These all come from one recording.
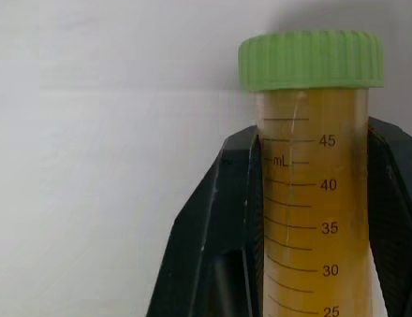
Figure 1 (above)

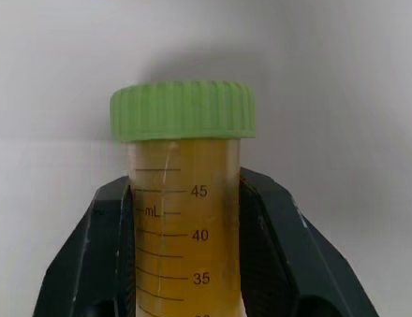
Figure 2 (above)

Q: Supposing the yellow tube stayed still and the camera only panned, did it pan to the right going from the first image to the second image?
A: Yes
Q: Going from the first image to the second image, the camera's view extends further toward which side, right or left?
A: Right
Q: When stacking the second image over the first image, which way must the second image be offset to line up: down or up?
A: Up
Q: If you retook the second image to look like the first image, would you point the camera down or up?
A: Down
